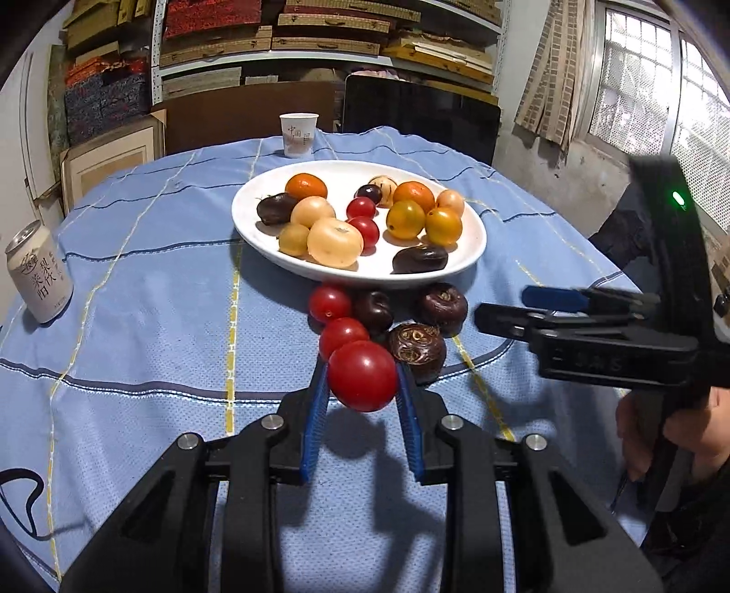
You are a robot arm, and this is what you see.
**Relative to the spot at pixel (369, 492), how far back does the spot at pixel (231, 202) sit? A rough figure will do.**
198 mm

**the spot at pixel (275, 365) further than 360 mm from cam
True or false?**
False

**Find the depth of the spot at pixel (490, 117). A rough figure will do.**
1307 mm

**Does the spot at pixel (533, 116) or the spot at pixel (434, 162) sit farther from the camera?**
The spot at pixel (533, 116)

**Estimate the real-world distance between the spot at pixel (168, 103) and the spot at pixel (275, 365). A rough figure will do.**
1397 mm

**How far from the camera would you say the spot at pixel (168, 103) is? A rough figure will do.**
804 mm

